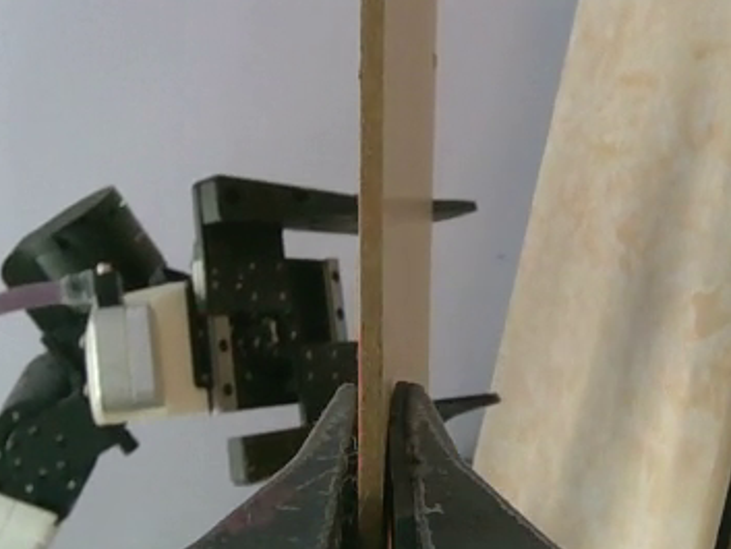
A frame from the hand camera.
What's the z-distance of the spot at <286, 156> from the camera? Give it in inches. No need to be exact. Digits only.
32
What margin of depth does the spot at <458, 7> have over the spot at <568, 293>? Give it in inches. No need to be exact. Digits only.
5
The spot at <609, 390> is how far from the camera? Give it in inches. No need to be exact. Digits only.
23
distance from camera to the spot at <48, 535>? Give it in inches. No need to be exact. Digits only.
19
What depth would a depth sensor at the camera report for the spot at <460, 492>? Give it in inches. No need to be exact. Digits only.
4
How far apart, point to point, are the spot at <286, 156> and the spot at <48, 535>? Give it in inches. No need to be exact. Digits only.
17
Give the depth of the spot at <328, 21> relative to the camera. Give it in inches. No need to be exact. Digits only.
31
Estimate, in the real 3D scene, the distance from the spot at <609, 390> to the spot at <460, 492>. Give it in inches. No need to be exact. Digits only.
21
